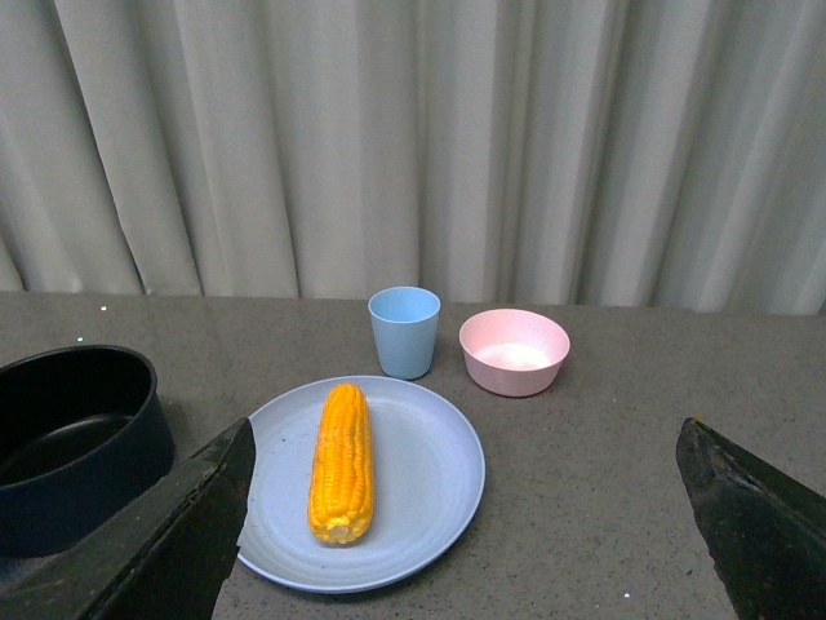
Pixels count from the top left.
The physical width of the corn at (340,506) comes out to 5 cm.
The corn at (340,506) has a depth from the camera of 37 cm.
